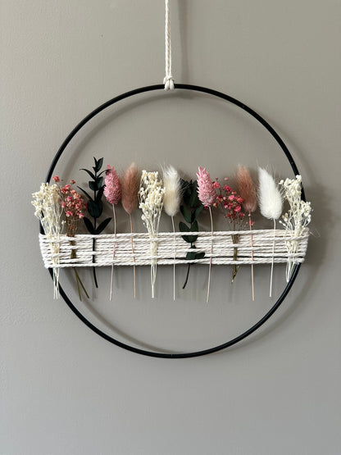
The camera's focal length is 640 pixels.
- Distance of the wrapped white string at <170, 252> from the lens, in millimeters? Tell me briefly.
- Looks like 590 mm.
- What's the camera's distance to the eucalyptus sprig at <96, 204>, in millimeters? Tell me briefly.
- Estimated at 589 mm.
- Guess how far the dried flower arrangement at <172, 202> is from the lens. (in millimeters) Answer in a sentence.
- I'd estimate 583 mm.
